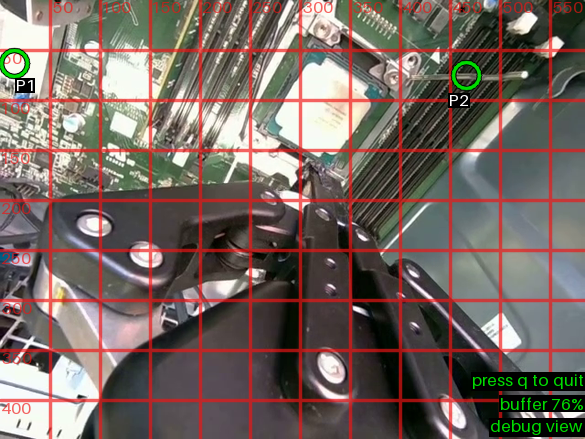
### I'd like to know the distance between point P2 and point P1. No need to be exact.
238mm.

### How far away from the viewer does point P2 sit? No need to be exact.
193mm.

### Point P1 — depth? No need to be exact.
186mm.

